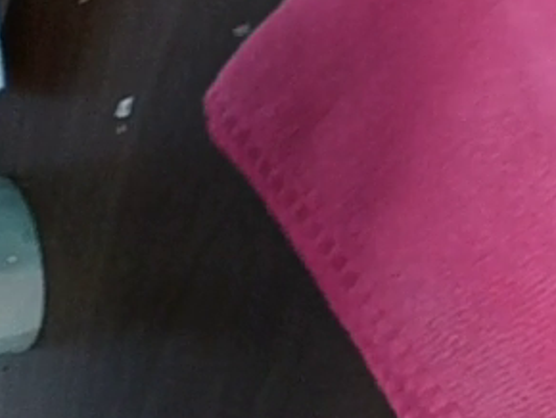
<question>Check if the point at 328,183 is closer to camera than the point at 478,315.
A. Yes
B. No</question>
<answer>B</answer>
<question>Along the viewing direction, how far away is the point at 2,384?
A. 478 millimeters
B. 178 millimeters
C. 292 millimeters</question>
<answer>C</answer>
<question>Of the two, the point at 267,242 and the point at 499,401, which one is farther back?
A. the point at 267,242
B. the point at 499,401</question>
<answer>A</answer>
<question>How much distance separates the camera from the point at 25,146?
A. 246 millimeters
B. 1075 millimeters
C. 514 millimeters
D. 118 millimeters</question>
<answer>A</answer>
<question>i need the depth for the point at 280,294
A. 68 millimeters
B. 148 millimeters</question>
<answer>B</answer>
